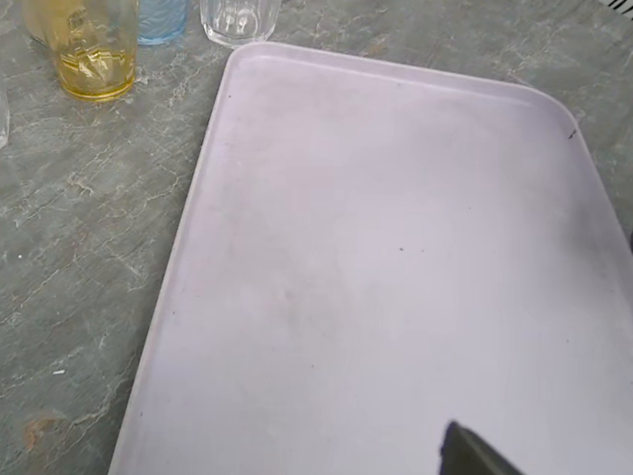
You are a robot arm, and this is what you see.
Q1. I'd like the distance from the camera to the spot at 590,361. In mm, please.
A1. ~314 mm

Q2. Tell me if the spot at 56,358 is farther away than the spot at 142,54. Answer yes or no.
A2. no

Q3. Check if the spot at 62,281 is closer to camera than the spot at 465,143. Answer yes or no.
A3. yes

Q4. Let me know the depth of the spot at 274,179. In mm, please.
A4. ~335 mm

